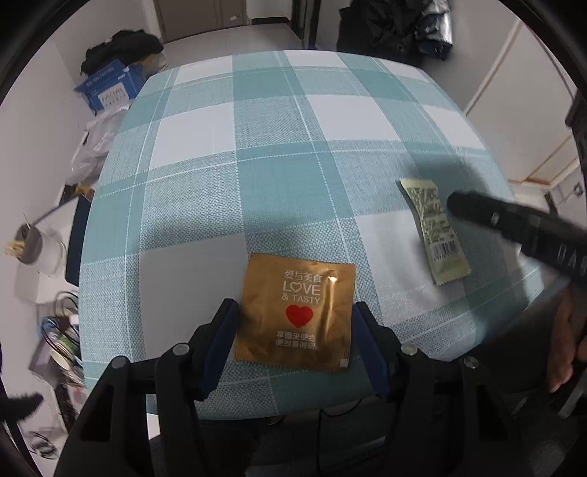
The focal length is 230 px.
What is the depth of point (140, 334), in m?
0.110
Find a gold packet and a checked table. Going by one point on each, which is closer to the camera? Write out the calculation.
Gold packet: at (297, 312), depth: about 11.9 cm
Checked table: at (279, 121), depth: about 17.1 cm
Compare the depths: 11.9 < 17.1
Closer: gold packet
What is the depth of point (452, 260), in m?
0.138
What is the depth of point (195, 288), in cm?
12.3
